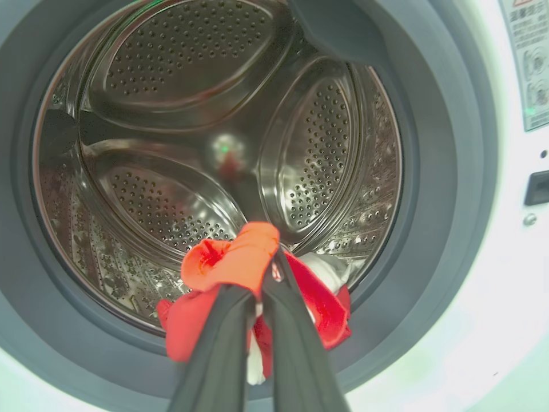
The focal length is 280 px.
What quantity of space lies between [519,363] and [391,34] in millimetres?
262

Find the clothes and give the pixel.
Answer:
(230, 260)

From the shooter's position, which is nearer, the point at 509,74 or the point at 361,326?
the point at 509,74

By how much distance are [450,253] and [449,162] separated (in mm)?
62

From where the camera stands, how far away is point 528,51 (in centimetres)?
14.6

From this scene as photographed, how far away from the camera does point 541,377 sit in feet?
0.76

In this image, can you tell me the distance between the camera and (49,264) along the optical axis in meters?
0.20

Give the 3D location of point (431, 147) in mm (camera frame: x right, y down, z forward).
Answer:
(95, -35, 174)

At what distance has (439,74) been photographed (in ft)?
0.47

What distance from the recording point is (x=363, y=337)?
0.733 feet

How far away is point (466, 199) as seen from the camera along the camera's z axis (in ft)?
0.56

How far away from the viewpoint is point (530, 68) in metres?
0.15

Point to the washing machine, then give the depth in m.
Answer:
(493, 257), 0.195 m

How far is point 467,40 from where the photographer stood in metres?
0.14

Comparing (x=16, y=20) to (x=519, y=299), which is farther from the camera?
(x=519, y=299)

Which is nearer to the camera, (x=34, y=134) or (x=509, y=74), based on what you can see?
(x=509, y=74)

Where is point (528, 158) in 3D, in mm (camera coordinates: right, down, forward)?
(152, -29, 170)

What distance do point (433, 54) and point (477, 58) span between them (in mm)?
26

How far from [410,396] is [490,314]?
0.10m
